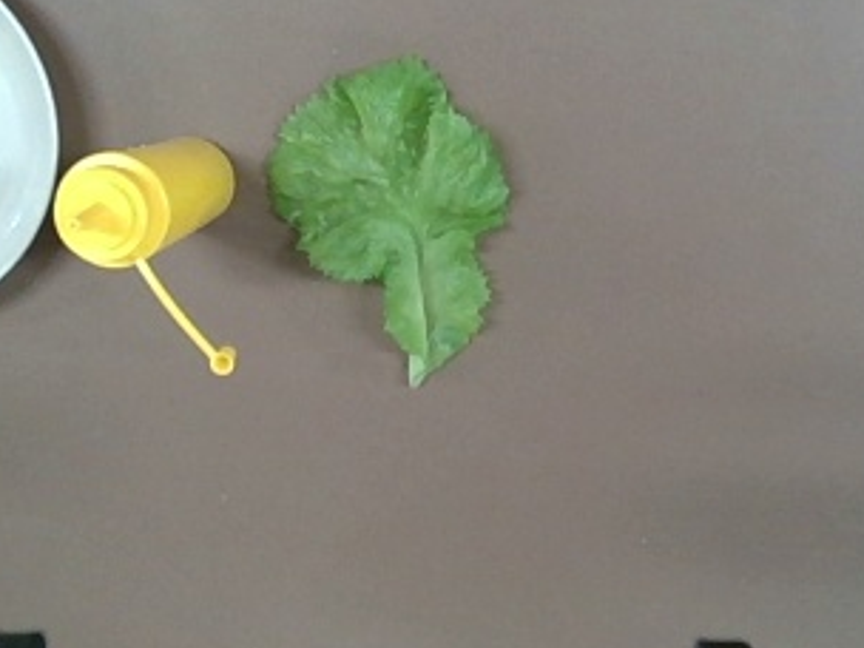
**Which side of the green lettuce leaf, right or left from the camera's view, is nearer to the yellow squeeze bottle at (126, 203) for a hand to reach in?
Options: right | left**
left

**Rotate the picture 270 degrees clockwise. Does the green lettuce leaf end up above or below the yellow squeeze bottle at (126, 203)?
Options: above | below**
above

